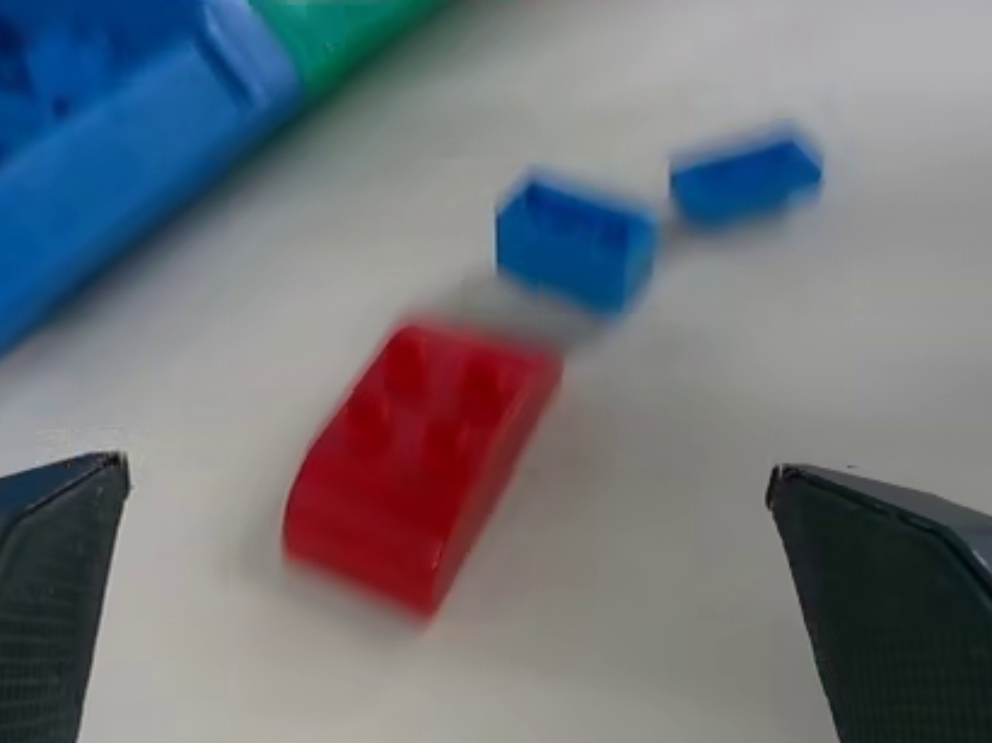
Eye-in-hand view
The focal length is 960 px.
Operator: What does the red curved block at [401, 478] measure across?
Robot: 0.034 meters
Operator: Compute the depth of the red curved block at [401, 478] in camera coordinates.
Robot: 0.175 meters
